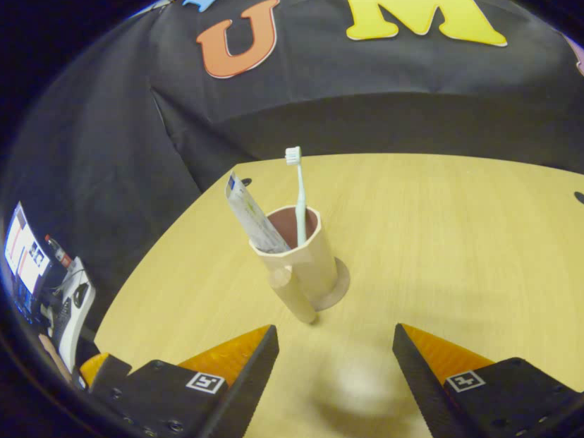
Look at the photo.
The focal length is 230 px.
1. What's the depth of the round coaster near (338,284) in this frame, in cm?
Around 23.6 cm.
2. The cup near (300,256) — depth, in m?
Around 0.184 m.
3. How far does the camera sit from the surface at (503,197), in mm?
Around 243 mm.
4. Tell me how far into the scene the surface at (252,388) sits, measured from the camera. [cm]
Around 7.9 cm.
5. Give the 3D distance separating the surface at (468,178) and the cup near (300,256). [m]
Around 0.349 m.
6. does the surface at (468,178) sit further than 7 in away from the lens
Yes.
